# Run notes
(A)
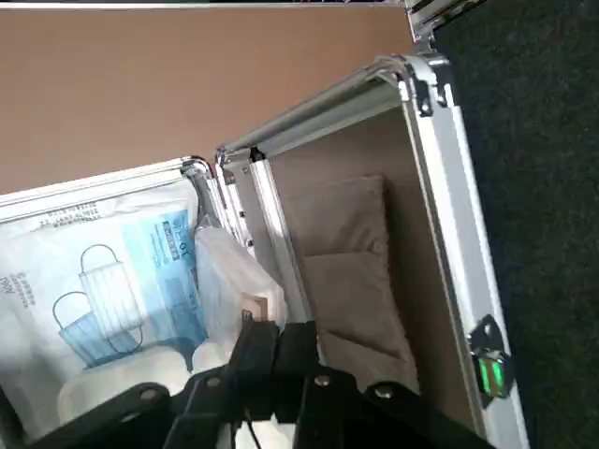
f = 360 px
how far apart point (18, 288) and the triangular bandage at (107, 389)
8.4cm

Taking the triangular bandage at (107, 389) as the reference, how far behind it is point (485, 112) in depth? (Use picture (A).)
36.2cm

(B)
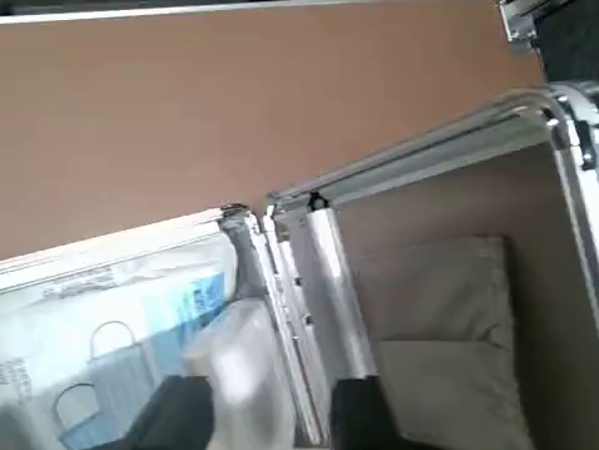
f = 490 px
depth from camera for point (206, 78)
38.6cm

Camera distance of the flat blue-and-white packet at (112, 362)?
23.4cm

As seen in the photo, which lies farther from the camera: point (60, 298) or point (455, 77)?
Point (455, 77)

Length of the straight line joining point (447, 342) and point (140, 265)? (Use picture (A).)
19.5cm

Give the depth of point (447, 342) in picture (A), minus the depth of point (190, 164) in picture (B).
-20.1cm

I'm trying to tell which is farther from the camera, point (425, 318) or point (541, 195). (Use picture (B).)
Point (425, 318)

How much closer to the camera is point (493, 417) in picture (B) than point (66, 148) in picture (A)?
12.0cm

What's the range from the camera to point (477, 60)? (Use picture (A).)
58.6cm

